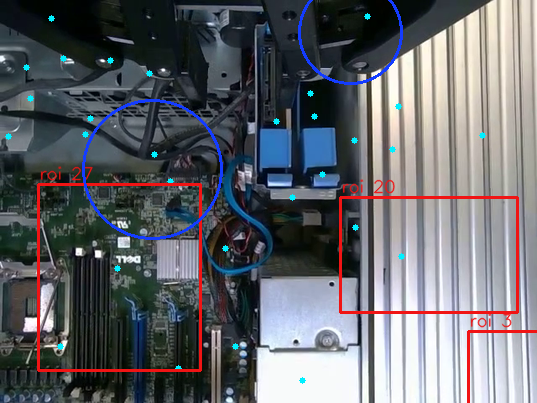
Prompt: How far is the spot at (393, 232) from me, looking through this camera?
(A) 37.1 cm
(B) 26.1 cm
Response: (A) 37.1 cm

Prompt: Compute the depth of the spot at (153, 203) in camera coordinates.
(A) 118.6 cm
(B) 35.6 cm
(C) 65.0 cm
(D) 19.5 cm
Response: (B) 35.6 cm

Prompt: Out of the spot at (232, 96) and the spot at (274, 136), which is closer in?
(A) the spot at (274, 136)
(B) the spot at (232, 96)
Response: (A) the spot at (274, 136)

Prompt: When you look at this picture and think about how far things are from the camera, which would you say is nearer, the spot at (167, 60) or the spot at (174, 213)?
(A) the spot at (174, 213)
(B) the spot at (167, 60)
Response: (B) the spot at (167, 60)

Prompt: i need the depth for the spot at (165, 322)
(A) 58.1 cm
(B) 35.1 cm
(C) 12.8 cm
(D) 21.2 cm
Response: (B) 35.1 cm

